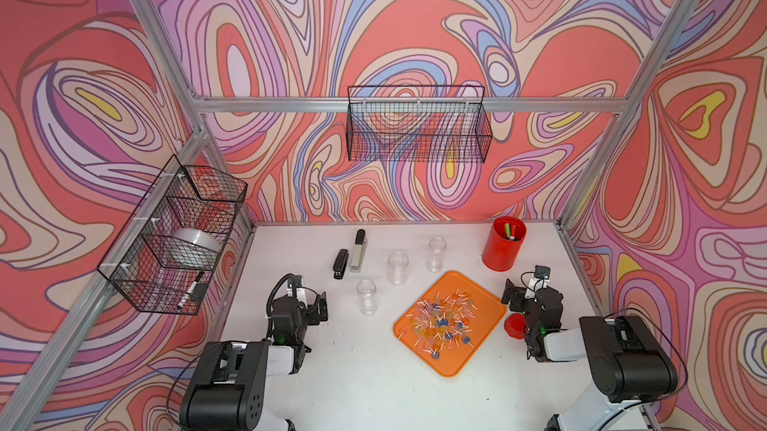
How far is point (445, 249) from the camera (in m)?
1.02
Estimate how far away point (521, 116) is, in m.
0.97
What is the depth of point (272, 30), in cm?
79.6
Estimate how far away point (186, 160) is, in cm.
85.2
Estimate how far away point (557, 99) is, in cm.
92.8
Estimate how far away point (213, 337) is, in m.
0.98
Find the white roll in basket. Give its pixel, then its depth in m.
(186, 246), 0.711 m
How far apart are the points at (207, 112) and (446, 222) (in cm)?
84.2
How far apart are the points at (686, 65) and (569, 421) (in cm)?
83.2
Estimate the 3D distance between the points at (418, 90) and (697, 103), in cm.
63.5
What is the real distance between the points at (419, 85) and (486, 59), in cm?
18.1
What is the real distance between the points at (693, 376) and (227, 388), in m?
0.94
